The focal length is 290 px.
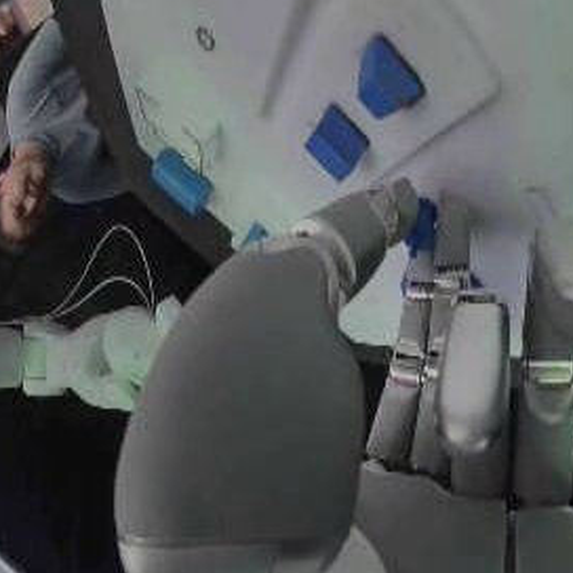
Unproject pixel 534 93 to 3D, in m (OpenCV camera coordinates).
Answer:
(0.074, -0.051, 0.059)

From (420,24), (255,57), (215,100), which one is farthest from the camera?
(215,100)

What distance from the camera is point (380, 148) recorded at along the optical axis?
11.3 centimetres

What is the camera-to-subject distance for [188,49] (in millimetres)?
142

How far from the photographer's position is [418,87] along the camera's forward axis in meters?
0.079

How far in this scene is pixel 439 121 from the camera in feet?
0.279

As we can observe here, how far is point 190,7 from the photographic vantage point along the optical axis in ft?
0.379

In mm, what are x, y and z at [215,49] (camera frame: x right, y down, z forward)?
(-40, -95, 129)

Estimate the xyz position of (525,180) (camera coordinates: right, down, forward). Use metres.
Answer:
(0.090, -0.035, 0.082)

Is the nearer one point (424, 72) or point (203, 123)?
point (424, 72)

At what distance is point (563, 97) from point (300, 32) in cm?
9.9

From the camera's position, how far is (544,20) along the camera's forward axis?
4.3 cm

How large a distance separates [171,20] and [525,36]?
0.541ft

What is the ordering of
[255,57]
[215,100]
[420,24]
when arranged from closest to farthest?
[420,24] < [255,57] < [215,100]

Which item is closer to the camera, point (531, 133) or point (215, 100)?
point (531, 133)

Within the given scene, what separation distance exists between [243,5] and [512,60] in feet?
0.336

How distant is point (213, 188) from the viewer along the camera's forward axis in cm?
28.8

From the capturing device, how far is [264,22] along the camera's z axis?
100 mm

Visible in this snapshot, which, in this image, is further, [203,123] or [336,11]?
[203,123]

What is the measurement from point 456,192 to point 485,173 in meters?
0.018

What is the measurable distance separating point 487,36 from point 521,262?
0.092 m

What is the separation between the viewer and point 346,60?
93mm

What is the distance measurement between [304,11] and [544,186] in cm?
10.7
